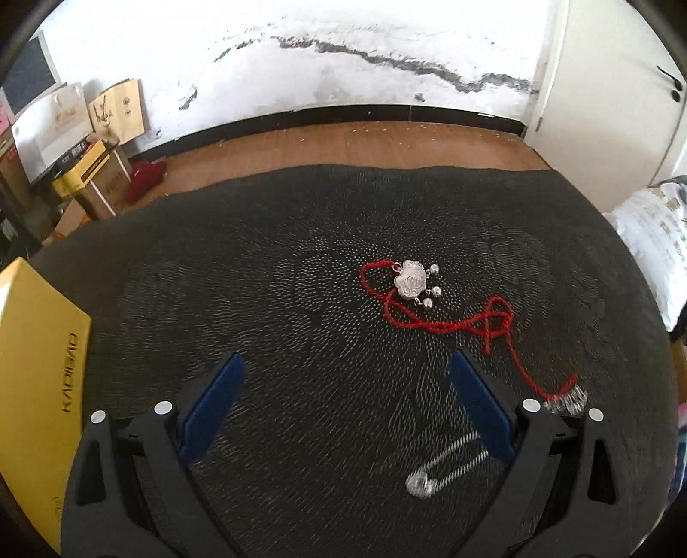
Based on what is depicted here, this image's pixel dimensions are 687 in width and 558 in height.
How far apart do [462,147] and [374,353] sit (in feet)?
4.426

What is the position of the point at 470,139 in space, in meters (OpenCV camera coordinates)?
(0.698, -0.766, 1.191)

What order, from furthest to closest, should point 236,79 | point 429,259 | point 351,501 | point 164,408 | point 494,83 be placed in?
point 494,83
point 236,79
point 429,259
point 351,501
point 164,408

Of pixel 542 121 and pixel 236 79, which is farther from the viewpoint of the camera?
pixel 542 121

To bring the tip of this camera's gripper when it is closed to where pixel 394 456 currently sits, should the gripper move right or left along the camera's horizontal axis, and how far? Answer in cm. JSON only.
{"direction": "right", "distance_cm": 2.8}

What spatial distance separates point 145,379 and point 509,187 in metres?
0.398

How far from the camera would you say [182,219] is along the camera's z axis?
231 millimetres

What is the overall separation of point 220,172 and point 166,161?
538 millimetres

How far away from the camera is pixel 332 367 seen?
6.04 inches

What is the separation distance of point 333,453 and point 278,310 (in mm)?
100

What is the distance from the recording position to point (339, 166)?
26.4 cm

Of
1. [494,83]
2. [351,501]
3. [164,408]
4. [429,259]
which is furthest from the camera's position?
[494,83]

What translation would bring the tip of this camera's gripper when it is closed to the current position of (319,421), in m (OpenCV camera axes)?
(-0.014, 0.047, 0.005)

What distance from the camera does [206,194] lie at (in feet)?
0.824

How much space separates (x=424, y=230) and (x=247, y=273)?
14.6cm

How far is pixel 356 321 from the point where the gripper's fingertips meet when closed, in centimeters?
4.0

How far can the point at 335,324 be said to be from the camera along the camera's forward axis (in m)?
0.169

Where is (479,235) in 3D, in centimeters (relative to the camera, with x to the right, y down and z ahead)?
(11.9, -3.8, 20.9)

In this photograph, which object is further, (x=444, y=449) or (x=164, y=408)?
(x=444, y=449)

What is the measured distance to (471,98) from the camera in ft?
3.697

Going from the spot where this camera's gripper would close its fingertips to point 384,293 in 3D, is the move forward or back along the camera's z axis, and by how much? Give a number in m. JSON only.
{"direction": "forward", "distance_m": 0.050}

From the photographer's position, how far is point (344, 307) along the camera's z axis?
0.575 ft

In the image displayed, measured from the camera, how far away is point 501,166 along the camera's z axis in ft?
3.481

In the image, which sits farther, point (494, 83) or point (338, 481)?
point (494, 83)

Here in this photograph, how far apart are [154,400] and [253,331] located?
0.095 m

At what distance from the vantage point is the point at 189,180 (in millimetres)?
1039

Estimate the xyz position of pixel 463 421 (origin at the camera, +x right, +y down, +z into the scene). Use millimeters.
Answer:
(72, 86, 130)
